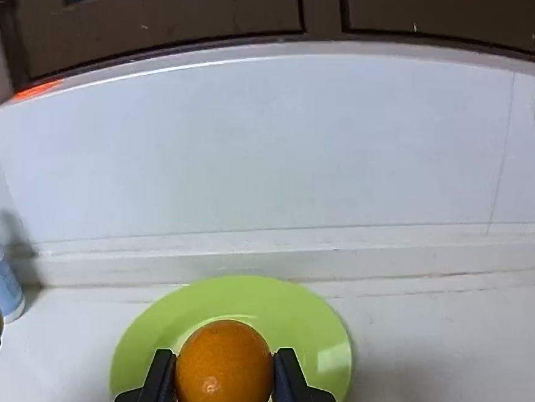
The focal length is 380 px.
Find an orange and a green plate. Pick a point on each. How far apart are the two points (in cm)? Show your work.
Orange: pixel (223, 371), depth ≈ 10.3 cm
Green plate: pixel (295, 318), depth ≈ 36.9 cm
Gap in the image plane ≈ 7.7 cm
Depth gap = 36.9 − 10.3 = 26.6 cm
Straight-line distance = √(gap in the image plane² + depth gap²) = √(7.7² + 26.6²) = 27.7 cm
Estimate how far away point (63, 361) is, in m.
0.377
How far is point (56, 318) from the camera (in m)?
0.436
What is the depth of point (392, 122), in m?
0.328
